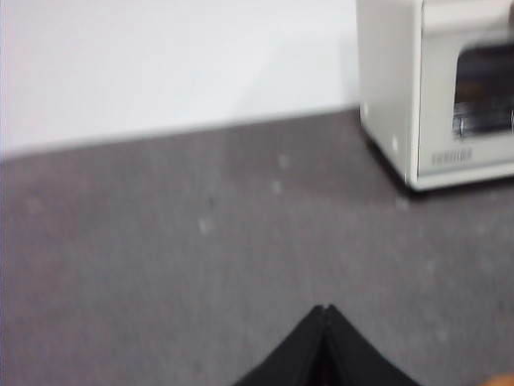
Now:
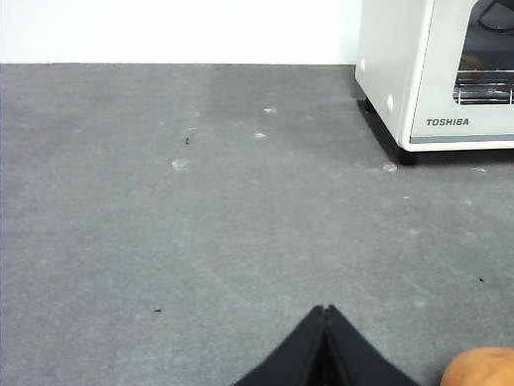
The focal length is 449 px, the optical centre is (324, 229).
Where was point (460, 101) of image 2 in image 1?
[461, 133]
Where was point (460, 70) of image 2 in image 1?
[457, 104]
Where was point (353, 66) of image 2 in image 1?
[358, 112]
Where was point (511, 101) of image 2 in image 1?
[512, 126]
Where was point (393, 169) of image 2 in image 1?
[405, 204]
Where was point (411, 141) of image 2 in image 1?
[418, 177]
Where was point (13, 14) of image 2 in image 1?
[44, 102]
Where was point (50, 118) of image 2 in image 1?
[85, 194]
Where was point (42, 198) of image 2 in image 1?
[84, 270]
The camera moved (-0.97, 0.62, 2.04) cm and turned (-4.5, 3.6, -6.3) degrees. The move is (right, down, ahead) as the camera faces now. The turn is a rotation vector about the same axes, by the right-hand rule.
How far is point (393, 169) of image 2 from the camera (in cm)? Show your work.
Same point in image 1: (405, 204)
Lens distortion: small
Corrected for the turn = (405, 204) rotated by (4.5, -3.6, 6.3) degrees = (381, 176)
Shift in x = 381 - 393 = -12 px
Pixels from centre = 381 - 324 = 57 px
Depth = (focal length * move right - pixels from centre * move ahead) / shift = (449 * (-0.97) - 57 * 2.04) / (-12) = (-435.53 - 116.28) / (-12) = -551.81 / (-12) = 46.0 cm
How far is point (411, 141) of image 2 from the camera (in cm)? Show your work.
Same point in image 1: (418, 177)
Lens distortion: small
Corrected for the turn = (418, 177) rotated by (4.5, -3.6, 6.3) degrees = (397, 151)
Shift in x = 397 - 411 = -14 px
Pixels from centre = 397 - 324 = 73 px
Depth = (focal length * move right - pixels from centre * move ahead) / shift = (449 * (-0.97) - 73 * 2.04) / (-14) = (-435.53 - 148.92) / (-14) = -584.45 / (-14) = 41.7 cm
